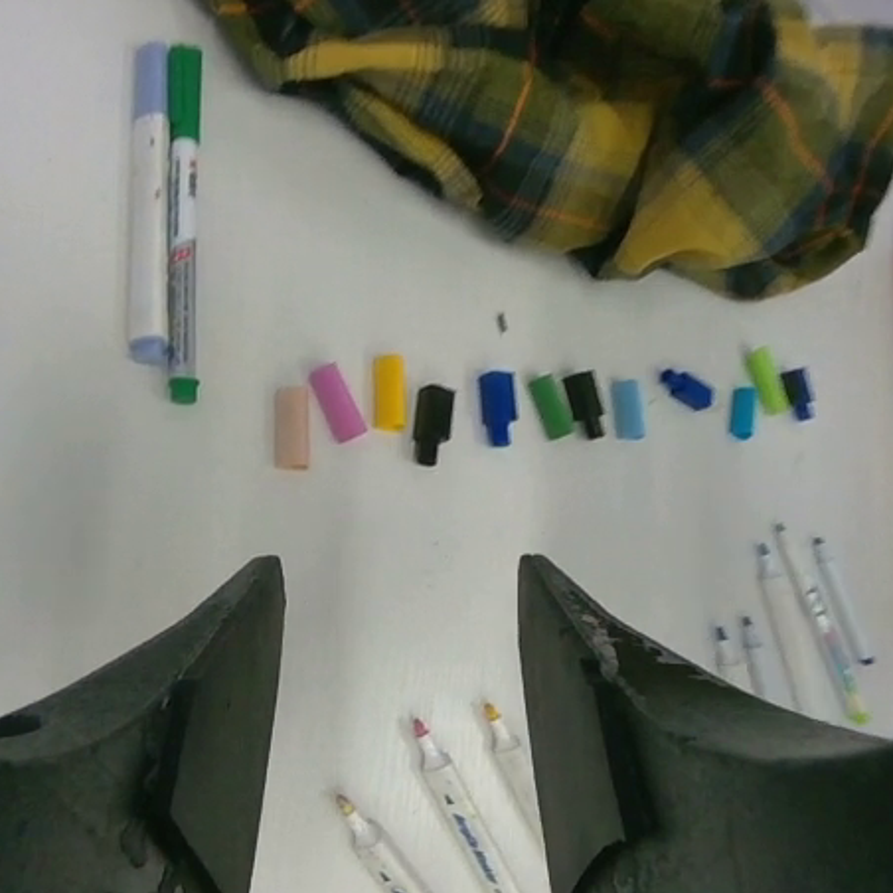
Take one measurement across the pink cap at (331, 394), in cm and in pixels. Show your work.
True size ≈ 3.1 cm
Endpoints: (318, 367), (354, 438)
Size in pixels = √((354 - 318)² + (438 - 367)²) = 80 px
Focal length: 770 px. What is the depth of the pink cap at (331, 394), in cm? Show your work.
Depth = focal length × true size / size in pixels = 770 × 3.1 / 80 = 29.8 cm
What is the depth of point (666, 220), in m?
0.34
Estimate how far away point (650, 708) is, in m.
0.08
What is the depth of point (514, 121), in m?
0.31
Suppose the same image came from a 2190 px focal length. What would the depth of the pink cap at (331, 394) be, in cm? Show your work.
Depth = focal length × true size / size in pixels = 2190 × 3.1 / 80 = 84.9 cm
